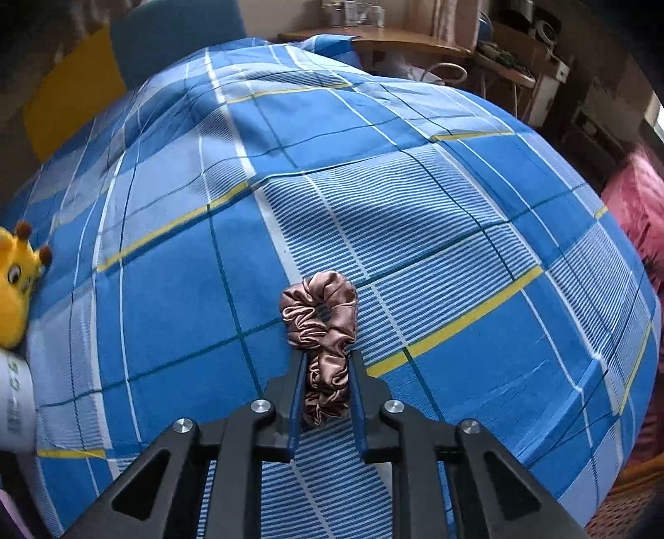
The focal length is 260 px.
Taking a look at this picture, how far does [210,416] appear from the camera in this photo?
115mm

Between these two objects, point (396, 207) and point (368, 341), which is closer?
point (368, 341)

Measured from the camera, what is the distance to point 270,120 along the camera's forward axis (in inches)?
8.50

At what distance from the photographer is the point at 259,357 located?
0.129 meters

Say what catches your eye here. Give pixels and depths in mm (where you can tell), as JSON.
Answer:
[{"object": "yellow giraffe plush", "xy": [17, 286]}, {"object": "brown satin scrunchie", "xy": [322, 324], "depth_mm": 123}, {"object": "blue plaid bedspread", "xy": [415, 228], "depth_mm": 156}]

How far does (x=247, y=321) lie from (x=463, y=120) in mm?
321

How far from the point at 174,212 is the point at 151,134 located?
192 mm

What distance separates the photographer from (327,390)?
0.357 ft

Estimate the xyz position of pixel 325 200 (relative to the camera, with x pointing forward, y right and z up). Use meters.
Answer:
(0.168, -0.001, 0.061)

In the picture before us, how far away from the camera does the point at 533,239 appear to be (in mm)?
151

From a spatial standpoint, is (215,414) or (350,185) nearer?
(215,414)

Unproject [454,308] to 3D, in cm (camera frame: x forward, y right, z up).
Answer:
(13.4, 7.4, -1.1)

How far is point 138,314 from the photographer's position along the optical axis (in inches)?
5.64

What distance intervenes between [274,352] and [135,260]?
0.466 feet

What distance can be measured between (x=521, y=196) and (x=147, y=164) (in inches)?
15.59

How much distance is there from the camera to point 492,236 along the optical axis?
0.500 feet

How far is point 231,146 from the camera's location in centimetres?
20.7

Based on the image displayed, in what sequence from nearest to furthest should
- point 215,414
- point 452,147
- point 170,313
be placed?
point 215,414
point 170,313
point 452,147
